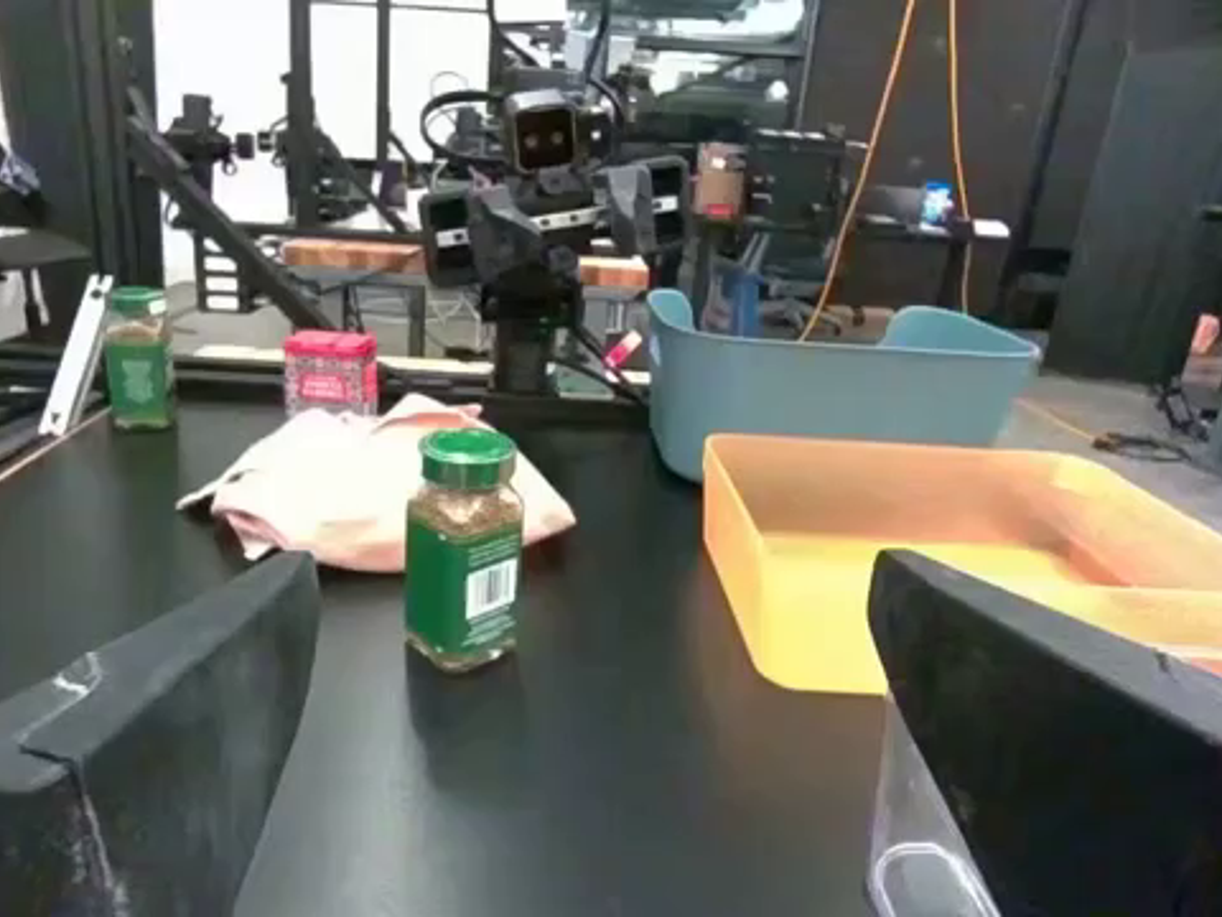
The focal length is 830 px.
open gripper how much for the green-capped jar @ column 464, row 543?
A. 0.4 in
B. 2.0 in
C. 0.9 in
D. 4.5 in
B. 2.0 in
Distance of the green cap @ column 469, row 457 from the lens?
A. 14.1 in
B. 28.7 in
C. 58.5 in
A. 14.1 in
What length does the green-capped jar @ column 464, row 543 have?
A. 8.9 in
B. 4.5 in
B. 4.5 in
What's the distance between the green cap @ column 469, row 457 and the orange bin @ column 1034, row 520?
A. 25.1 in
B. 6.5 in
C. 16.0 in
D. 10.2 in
C. 16.0 in
